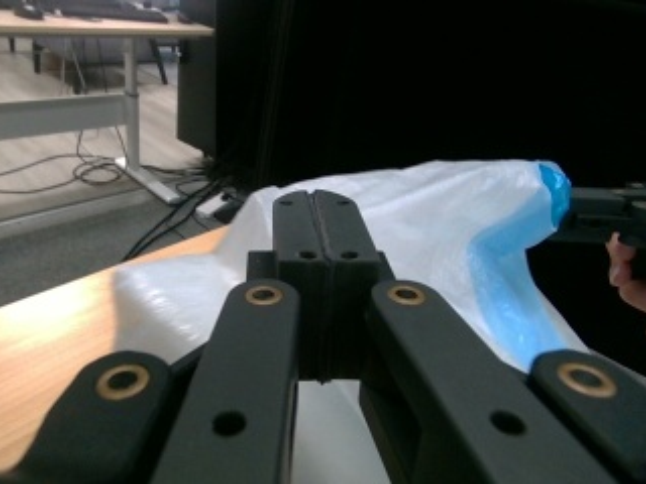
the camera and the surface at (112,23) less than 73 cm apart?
no

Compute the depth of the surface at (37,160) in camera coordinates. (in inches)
~77.9 in

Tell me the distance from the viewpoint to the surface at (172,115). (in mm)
~2854 mm

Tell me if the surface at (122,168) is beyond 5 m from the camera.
no

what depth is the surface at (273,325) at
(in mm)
~67 mm

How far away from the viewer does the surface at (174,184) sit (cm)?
~205.8 cm

